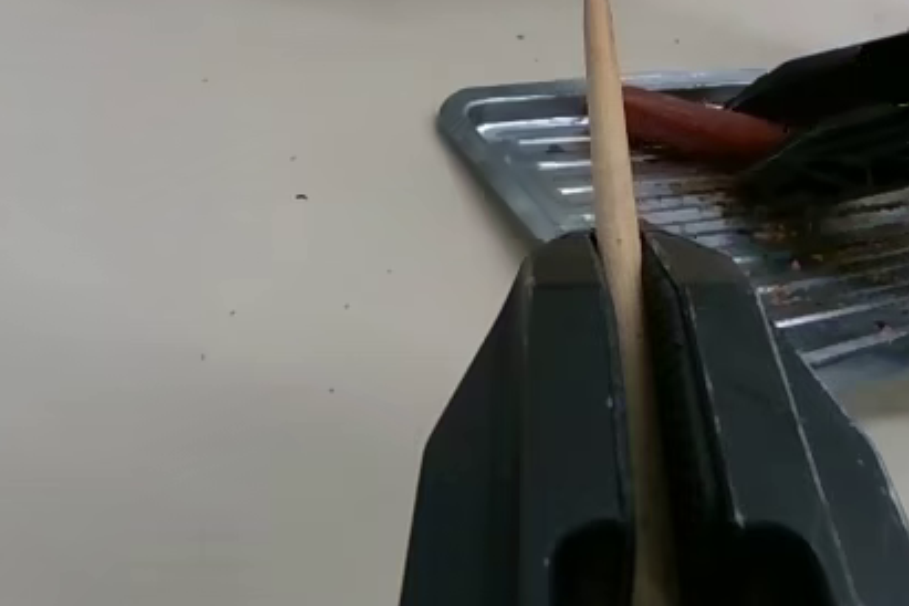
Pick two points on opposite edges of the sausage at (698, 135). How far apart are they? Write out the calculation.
Real size ≈ 1.8 cm
Edges: (693, 157), (707, 103)
Apparent size = √((707 − 693)² + (157 − 103)²) = 56 px
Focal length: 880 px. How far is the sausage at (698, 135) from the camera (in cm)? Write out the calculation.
Depth = focal length × real size / apparent size = 880 × 1.8 / 56 = 28.3 cm
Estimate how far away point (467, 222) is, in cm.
23.3
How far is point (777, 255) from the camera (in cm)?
25.6
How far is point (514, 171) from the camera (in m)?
0.248
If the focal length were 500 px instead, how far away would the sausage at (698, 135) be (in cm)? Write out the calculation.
Depth = focal length × real size / apparent size = 500 × 1.8 / 56 = 16.1 cm
